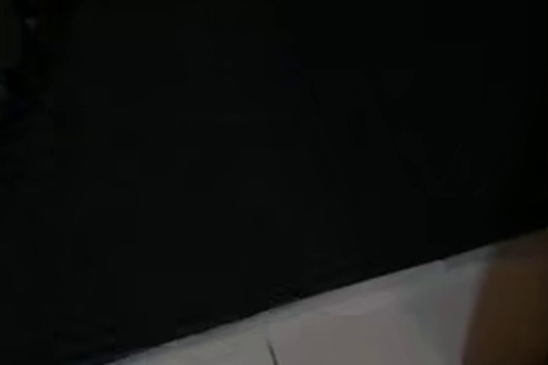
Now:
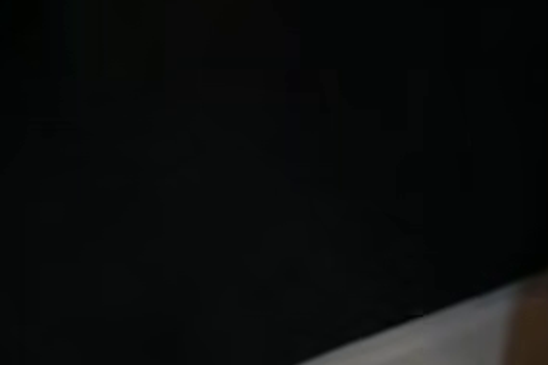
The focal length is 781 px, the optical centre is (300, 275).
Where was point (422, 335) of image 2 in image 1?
[393, 292]
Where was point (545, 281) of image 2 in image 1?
[520, 247]
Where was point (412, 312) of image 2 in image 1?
[387, 266]
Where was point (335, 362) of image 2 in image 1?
[302, 313]
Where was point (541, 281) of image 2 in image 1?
[516, 247]
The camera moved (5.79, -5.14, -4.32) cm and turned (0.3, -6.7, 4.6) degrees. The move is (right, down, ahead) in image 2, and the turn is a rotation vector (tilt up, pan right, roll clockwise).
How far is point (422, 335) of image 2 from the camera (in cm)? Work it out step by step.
Match in image 1: (393, 292)
Lens distortion: small
With the camera's turn undone = (393, 292) rotated by (-0.3, 6.7, -4.6) degrees = (489, 285)
Disparity in x = 489 - 422 = 67 px
Pixels from centre = 489 - 300 = 189 px
Depth = (focal length * move right - pixels from centre * move ahead) / disparity = (781 * 5.79 - 189 * (-4.32)) / 67 = (4521.99 - (-816.48)) / 67 = 5338.47 / 67 = 79.7 cm
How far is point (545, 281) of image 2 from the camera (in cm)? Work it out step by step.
Match in image 1: (520, 247)
Lens distortion: small
With the camera's turn undone = (520, 247) rotated by (-0.3, 6.7, -4.6) degrees = (619, 228)
Disparity in x = 619 - 545 = 74 px
Pixels from centre = 619 - 300 = 319 px
Depth = (focal length * move right - pixels from centre * move ahead) / disparity = (781 * 5.79 - 319 * (-4.32)) / 74 = (4521.99 - (-1378.08)) / 74 = 5900.07 / 74 = 79.7 cm
